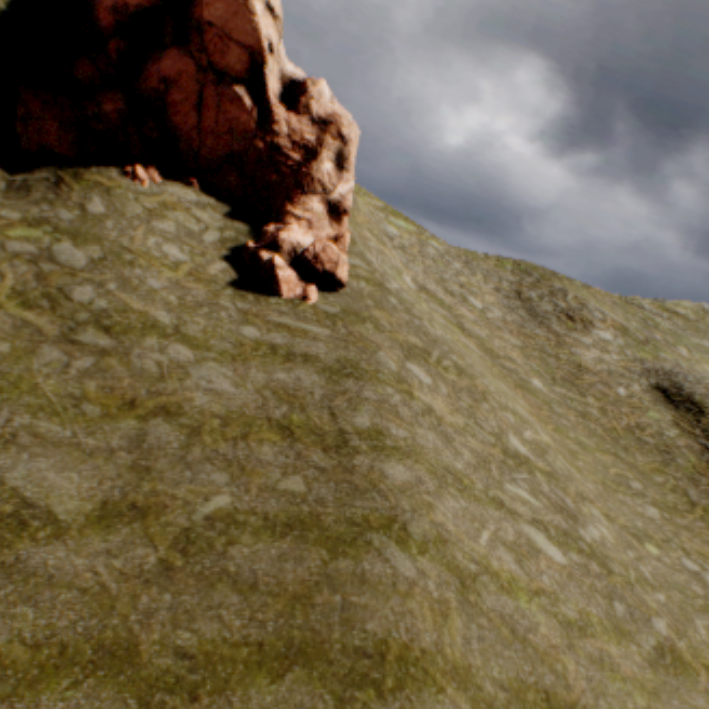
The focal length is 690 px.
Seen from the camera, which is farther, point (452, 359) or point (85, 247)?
point (452, 359)

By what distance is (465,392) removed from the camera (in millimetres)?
22508

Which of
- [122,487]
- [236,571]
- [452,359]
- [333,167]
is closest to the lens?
[236,571]

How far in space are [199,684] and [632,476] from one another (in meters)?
22.0

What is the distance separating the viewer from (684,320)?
211ft

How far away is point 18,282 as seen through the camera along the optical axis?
1856 centimetres

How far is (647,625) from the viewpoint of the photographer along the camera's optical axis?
17433 mm

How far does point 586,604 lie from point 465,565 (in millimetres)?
4337

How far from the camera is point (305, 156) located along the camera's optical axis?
26500 mm

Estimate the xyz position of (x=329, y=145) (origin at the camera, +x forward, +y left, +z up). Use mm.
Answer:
(26730, 678, 7226)

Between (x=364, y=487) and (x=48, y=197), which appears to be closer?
(x=364, y=487)

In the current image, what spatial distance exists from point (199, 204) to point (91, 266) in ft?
19.3

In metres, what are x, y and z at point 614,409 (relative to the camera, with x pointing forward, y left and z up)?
(33.67, -13.24, -2.80)

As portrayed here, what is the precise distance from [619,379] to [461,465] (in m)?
22.3

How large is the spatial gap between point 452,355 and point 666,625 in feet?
37.0

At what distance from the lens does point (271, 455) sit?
52.0 feet

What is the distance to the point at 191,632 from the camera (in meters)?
11.6

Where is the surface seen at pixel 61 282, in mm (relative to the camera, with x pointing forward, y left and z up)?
(19039, 7217, 1624)

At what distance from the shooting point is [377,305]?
23948 mm

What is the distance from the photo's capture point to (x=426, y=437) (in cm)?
1860

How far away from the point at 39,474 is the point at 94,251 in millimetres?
8306

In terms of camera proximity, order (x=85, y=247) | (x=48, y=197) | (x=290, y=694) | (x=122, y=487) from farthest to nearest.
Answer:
(x=48, y=197) > (x=85, y=247) > (x=122, y=487) > (x=290, y=694)

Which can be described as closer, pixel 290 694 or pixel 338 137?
pixel 290 694
